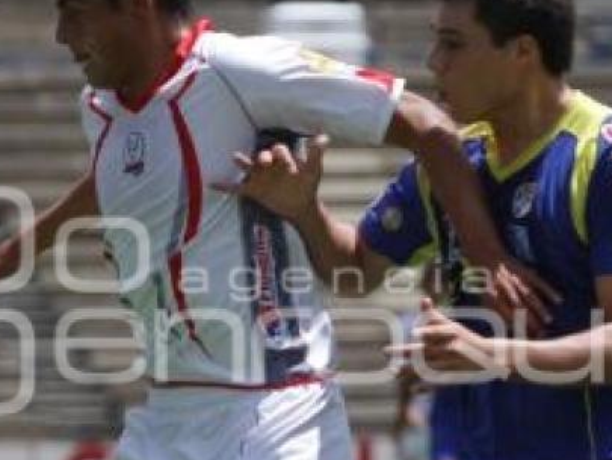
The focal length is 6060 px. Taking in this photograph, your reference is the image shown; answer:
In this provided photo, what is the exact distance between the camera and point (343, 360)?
6281 cm

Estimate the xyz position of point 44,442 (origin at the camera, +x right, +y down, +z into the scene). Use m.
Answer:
(-2.54, 2.06, 58.76)

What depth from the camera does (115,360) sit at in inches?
2474

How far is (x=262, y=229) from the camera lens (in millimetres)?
14837

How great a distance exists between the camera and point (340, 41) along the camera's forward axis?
64.2 metres

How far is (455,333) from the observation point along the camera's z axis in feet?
41.3

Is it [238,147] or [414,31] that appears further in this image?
[414,31]

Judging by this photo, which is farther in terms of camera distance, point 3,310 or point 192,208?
point 3,310

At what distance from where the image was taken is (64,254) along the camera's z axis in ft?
212

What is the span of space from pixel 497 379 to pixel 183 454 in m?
1.49

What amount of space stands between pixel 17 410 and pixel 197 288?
46.9 metres

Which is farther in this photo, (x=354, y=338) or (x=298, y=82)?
(x=354, y=338)

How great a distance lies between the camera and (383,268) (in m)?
14.7

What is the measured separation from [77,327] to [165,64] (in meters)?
48.5

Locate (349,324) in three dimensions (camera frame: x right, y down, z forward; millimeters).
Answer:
(460, 992, 63663)

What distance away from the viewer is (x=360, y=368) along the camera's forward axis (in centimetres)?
6322

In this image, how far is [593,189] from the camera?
1338 cm

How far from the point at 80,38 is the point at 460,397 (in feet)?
4.78

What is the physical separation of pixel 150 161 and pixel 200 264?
0.98 ft

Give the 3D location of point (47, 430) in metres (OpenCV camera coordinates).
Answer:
(-2.60, 2.02, 60.98)

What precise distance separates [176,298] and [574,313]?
1550mm
